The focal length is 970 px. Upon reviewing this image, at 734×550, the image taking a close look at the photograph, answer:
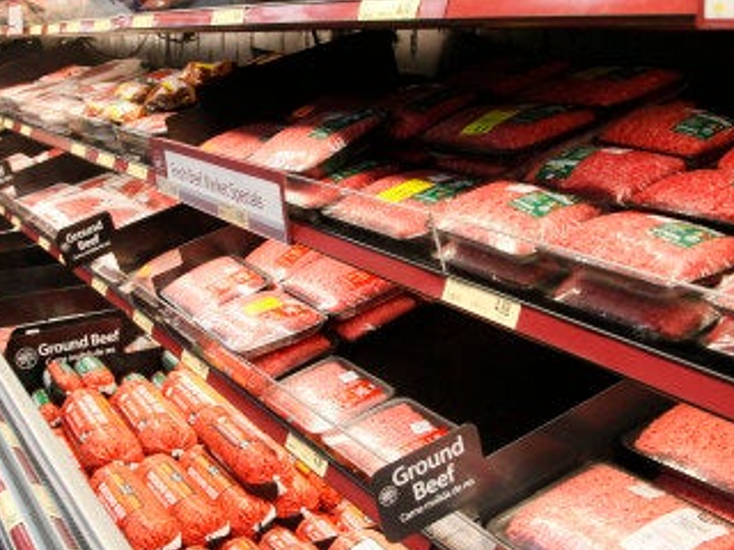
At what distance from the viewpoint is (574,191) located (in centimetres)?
157

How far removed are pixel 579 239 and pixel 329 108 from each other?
101cm

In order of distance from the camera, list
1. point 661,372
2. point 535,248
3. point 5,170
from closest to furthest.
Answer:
point 661,372, point 535,248, point 5,170

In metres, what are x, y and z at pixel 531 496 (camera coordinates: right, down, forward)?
(0.25, 0.33, 1.47)

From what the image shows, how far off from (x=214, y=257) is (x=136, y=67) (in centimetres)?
182

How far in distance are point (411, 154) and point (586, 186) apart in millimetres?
561

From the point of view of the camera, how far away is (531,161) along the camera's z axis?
172cm

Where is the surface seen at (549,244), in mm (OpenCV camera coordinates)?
(238, -40, 1282)

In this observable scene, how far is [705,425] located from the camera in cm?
148

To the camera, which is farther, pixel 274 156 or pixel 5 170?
pixel 5 170

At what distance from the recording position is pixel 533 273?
131 cm

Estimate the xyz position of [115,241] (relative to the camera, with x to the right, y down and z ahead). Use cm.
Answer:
(-66, -9, 252)

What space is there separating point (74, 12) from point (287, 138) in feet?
4.73

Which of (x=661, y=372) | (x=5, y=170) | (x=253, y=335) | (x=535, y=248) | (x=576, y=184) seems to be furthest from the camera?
(x=5, y=170)

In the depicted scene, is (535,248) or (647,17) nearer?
(647,17)

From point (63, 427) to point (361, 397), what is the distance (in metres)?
1.14

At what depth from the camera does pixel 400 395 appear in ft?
6.30

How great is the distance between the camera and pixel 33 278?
3.52 meters

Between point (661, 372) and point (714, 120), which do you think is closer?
point (661, 372)

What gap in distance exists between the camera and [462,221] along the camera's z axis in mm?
1405

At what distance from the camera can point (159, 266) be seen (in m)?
2.49

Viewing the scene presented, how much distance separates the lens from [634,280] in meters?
1.14

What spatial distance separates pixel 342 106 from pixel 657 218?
1.04m
